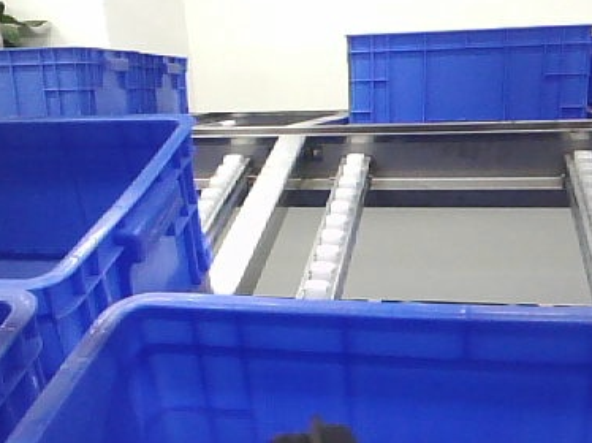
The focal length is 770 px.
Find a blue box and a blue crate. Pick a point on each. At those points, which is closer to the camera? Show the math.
Blue box: at (73, 211), depth ~ 81.6 cm
Blue crate: at (502, 73), depth ~ 130.1 cm
Comparison: 81.6 < 130.1
Answer: blue box
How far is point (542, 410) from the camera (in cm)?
44.8
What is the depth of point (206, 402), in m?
0.49
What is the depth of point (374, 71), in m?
1.34
